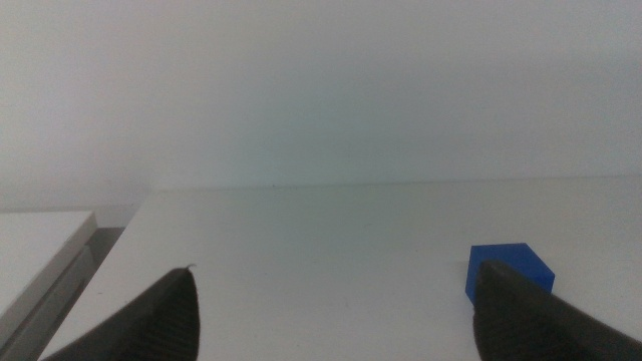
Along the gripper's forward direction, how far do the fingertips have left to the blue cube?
around 0.241 m
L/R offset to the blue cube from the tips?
right by 0.165 m
